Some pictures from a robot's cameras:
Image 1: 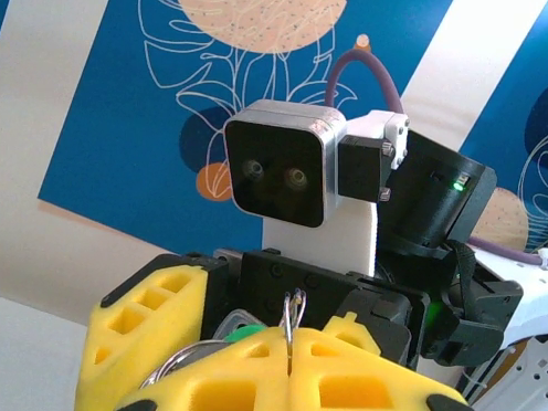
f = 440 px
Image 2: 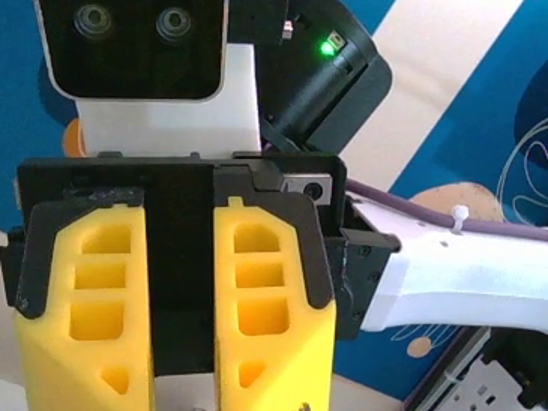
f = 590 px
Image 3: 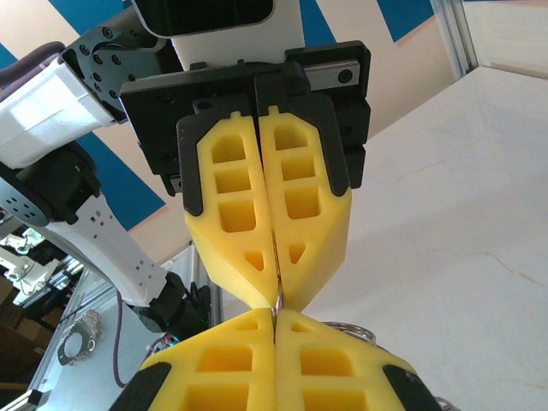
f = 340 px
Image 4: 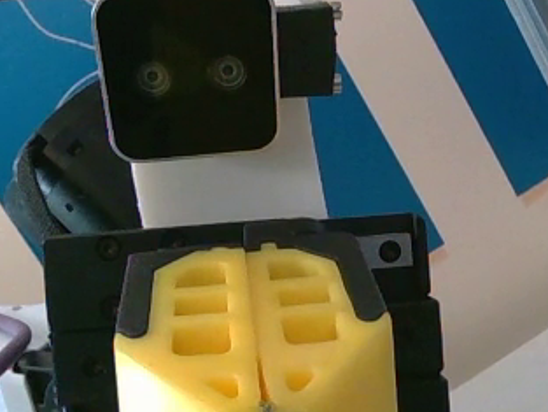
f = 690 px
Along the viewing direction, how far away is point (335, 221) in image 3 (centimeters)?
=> 10.0
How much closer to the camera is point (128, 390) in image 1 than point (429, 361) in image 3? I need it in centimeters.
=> 23.8
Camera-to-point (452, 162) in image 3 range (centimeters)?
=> 56.6
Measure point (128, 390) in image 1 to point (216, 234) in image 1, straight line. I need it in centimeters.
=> 54.4
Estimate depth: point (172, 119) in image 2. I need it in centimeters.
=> 17.1
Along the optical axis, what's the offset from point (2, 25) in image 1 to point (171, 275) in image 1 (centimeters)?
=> -39.3
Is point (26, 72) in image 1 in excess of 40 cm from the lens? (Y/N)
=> Y.
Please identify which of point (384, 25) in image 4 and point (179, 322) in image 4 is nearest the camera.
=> point (179, 322) in image 4
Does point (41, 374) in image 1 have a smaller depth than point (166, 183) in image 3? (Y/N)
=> N.
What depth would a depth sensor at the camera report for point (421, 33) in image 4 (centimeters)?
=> 80.7
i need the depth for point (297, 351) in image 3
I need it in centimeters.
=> 6.9
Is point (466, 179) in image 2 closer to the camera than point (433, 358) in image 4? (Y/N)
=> N.
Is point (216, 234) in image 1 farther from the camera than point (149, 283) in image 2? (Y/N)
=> Y.
